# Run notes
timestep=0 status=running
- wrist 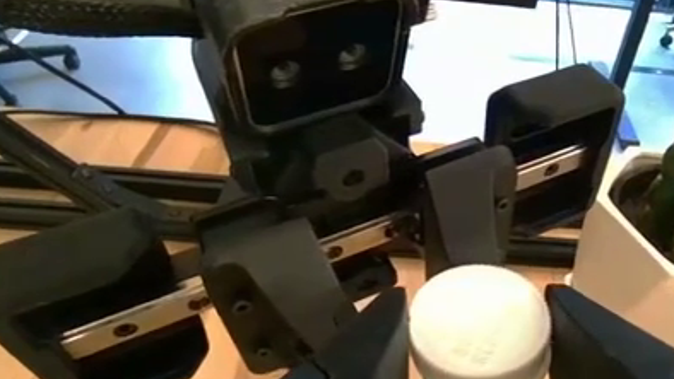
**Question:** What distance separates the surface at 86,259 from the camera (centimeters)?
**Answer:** 14.9

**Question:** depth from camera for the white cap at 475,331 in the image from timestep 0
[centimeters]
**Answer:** 9.3

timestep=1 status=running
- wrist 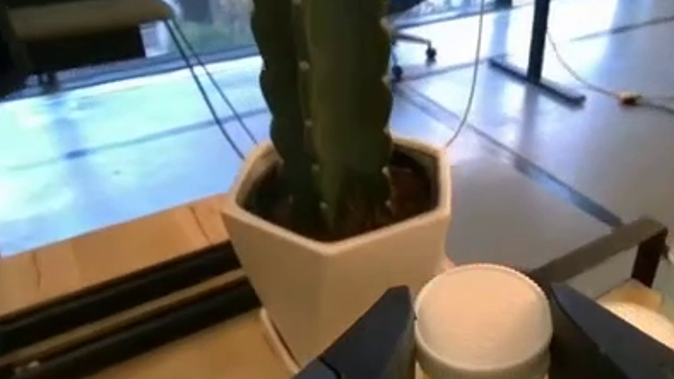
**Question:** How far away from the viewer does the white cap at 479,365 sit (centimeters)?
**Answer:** 8.6

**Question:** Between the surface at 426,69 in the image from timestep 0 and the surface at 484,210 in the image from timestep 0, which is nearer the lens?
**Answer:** surface at 484,210 in the image from timestep 0

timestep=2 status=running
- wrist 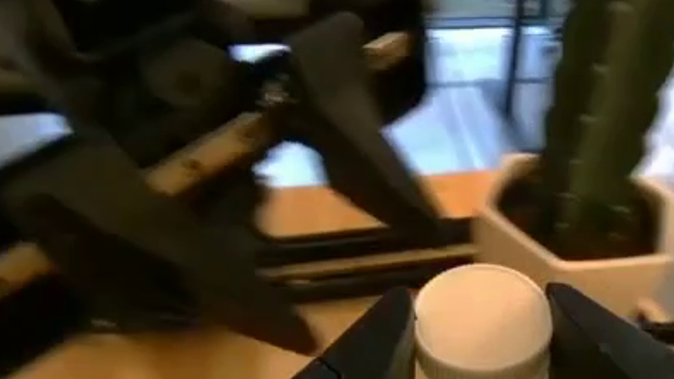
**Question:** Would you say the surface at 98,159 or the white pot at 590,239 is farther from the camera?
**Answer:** white pot at 590,239

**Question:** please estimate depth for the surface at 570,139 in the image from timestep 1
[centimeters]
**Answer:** 241.4

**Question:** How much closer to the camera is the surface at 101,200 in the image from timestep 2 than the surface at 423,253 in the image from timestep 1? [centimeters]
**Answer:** 15.9

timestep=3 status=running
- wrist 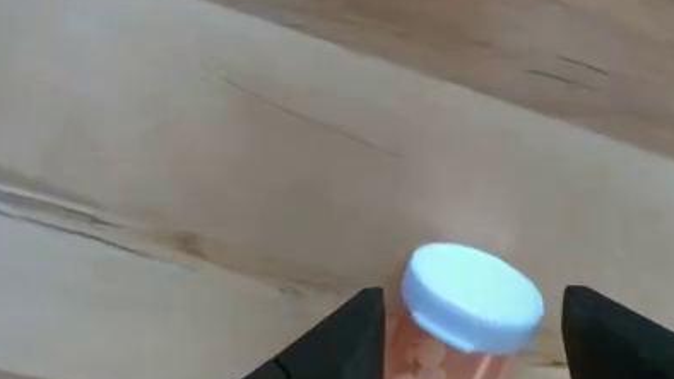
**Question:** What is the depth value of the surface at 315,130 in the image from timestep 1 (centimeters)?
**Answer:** 27.8

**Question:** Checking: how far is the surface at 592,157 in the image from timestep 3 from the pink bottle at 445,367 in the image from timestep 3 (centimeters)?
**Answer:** 5.3

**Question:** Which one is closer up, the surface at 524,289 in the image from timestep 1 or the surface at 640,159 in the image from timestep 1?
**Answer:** surface at 524,289 in the image from timestep 1

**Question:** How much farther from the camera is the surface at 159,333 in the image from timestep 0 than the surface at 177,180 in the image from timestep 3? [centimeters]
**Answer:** 6.0

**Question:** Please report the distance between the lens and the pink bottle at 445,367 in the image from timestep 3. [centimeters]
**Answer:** 11.4

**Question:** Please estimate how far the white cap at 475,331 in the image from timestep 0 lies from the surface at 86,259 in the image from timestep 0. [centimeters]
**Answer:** 10.2

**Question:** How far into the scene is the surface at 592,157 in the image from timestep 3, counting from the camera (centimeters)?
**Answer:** 10.4

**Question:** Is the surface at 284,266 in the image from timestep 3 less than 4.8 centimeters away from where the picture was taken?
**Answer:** No.

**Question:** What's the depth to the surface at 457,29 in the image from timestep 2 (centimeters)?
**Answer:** 343.8

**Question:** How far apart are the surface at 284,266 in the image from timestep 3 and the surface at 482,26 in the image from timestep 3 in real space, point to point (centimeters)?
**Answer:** 6.1

